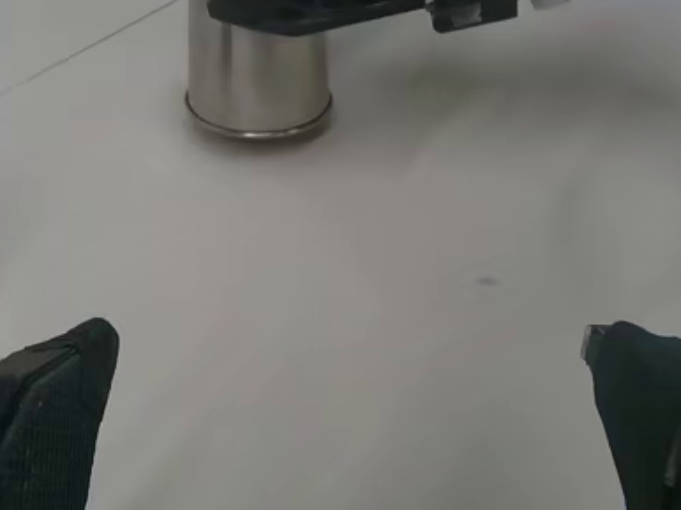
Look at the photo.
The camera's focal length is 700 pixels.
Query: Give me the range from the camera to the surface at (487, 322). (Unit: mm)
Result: I'd estimate 218 mm.
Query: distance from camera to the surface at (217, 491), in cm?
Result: Roughly 17.6 cm from the viewpoint.
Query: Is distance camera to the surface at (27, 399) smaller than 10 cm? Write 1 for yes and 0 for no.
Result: 1
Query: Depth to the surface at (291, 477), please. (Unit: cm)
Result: I'd estimate 17.8 cm.
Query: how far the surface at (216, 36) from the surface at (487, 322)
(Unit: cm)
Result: Somewhere around 14.4 cm.
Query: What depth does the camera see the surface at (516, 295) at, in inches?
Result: That's 8.9 in.
